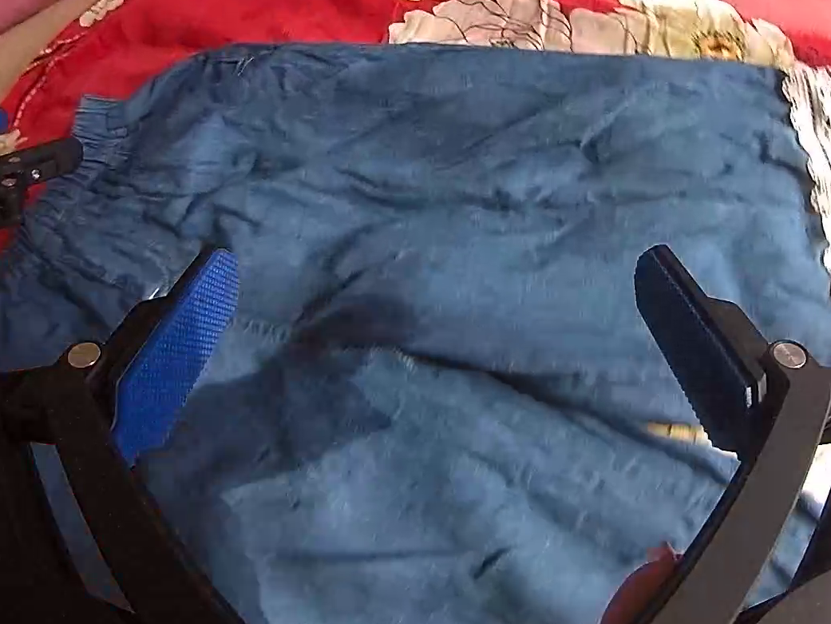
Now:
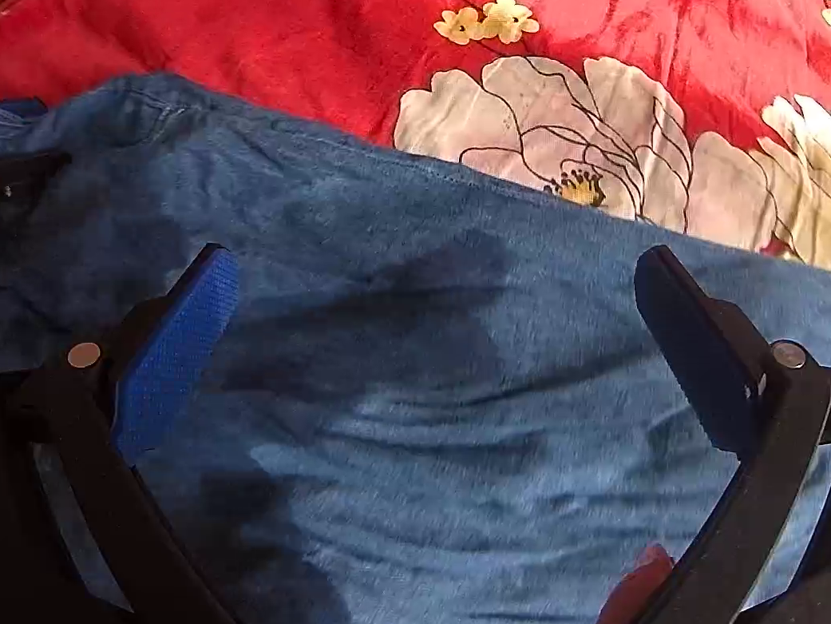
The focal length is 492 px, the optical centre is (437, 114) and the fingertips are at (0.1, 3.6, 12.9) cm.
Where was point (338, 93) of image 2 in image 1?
[348, 32]
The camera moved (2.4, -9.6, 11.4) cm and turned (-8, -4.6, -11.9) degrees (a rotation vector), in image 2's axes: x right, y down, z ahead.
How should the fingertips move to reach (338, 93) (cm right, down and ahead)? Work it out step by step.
Match in image 1: (348, 32)
Lens distortion: small
Corrected for the turn = (348, 32) rotated by (8, 4.6, 11.9) degrees = (412, -52)
Shift in y = -52 - 93 = -145 px
Pixels from centre = -52 - 114 = -166 px
Depth = (focal length * move down - pixels from centre * move ahead) / shift = (492 * (-9.6) - (-166) * 11.4) / (-145) = (-4723.2 - (-1892.4)) / (-145) = -2830.8 / (-145) = 19.5 cm
Right of the camera = (x - centre x) * depth / focal length = (338 - 437) * 19.5 / 492 = -3.9 cm
Down from the camera = (y - centre y) * depth / focal length = (93 - 114) * 19.5 / 492 = -0.8 cm
Offset = (right, down, depth) - fingertips = (-3.9, -0.8, 19.5) - (0.1, 3.6, 12.9) = (-4.0, -4.4, 6.6) cm
Between the fingers? no
